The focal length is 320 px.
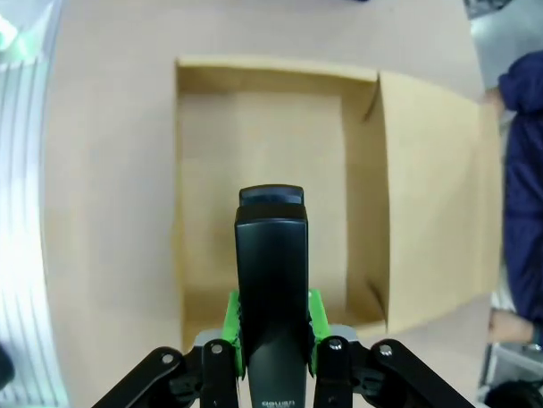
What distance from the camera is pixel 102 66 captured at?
0.303 m

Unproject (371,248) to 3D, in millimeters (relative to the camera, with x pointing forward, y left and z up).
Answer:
(308, -98, -43)

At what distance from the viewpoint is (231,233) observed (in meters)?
0.328

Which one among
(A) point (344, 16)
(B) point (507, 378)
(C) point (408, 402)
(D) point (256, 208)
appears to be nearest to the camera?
(C) point (408, 402)

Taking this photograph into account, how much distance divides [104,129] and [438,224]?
35.3 cm

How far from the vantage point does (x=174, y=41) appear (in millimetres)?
321

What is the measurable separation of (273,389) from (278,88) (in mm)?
276

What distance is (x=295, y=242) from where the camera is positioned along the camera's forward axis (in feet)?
0.386

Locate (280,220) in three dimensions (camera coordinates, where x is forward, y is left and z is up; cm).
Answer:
(11.7, -0.3, -0.6)

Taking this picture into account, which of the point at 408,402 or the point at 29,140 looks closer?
the point at 408,402

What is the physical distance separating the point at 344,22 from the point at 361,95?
0.133 metres

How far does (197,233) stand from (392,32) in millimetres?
359

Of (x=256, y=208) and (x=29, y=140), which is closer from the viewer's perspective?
(x=256, y=208)

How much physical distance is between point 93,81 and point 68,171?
101mm

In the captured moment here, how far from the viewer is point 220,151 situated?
32.8 cm

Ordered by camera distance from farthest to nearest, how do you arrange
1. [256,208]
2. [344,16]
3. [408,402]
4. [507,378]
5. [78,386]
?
[507,378], [344,16], [78,386], [256,208], [408,402]

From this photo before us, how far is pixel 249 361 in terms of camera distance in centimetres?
12.6

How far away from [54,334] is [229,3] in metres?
0.428

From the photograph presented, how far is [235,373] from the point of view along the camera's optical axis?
0.308 feet

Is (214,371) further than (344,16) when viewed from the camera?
No

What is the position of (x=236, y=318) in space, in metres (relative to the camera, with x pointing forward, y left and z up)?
(0.126, 0.014, -0.046)

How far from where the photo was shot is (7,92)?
0.388m

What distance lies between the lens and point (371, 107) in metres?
0.292
